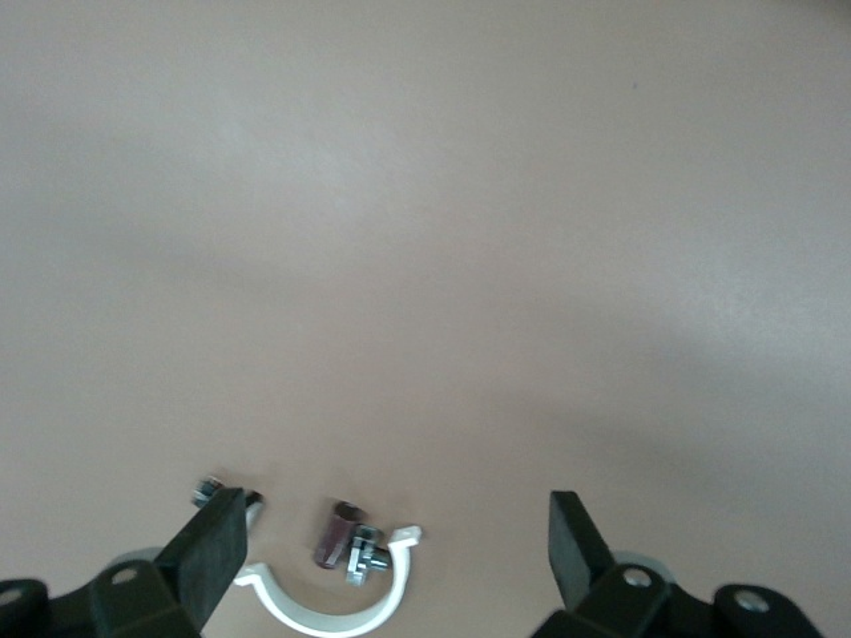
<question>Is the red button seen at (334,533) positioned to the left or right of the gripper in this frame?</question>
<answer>left</answer>
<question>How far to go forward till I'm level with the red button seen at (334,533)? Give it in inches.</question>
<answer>12.9</answer>
